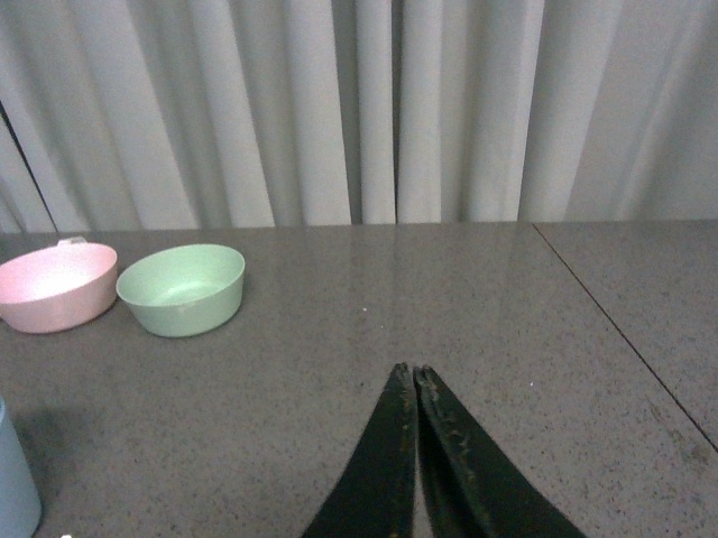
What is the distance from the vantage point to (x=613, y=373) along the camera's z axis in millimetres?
359

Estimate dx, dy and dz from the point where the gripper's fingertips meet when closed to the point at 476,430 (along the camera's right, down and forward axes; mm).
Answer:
(12, 4, -25)

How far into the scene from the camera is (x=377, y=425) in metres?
0.08

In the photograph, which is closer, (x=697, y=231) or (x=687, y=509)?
(x=687, y=509)

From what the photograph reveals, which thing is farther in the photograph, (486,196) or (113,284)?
(486,196)

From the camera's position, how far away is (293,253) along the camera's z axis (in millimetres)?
559

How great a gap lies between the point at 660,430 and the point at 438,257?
0.29m

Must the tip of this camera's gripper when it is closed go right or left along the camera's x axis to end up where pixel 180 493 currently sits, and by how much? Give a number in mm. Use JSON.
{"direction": "left", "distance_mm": 120}

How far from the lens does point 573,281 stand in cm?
48.8

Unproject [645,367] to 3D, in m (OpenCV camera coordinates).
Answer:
(0.236, 0.077, 0.365)

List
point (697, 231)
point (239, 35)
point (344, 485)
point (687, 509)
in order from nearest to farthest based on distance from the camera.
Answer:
point (344, 485) → point (687, 509) → point (239, 35) → point (697, 231)

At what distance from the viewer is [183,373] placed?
0.37m

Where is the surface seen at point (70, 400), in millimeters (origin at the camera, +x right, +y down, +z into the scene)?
(-227, 99, 346)

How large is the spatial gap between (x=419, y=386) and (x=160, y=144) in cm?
59.2

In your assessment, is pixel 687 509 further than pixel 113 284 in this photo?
No

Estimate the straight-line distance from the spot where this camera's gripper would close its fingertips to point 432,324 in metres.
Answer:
0.33

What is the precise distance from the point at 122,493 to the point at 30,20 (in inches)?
21.59

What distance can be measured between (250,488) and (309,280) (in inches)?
10.09

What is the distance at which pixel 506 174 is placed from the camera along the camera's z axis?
59.6 centimetres

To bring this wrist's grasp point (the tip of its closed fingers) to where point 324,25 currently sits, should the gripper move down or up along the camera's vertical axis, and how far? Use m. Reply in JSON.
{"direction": "up", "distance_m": 0.307}

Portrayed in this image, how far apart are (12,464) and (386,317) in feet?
0.97

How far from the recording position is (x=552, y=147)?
0.59 metres

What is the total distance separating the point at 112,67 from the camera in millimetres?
528

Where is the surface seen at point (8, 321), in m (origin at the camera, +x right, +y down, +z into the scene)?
(-0.327, 0.044, 0.411)

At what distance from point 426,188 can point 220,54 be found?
1.008 ft

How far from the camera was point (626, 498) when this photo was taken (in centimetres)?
26.6

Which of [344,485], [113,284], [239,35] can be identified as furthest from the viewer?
[239,35]
